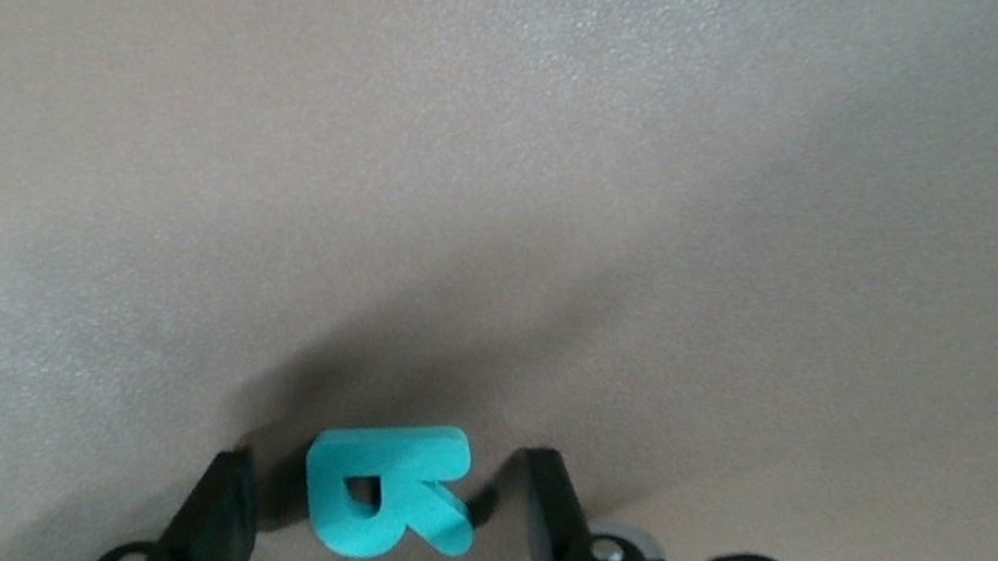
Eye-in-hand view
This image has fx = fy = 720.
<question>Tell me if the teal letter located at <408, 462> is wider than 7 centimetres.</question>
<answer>No</answer>
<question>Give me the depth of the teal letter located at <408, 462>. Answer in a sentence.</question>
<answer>Seen from the camera, the teal letter located at <408, 462> lies at a depth of 0.15 metres.</answer>
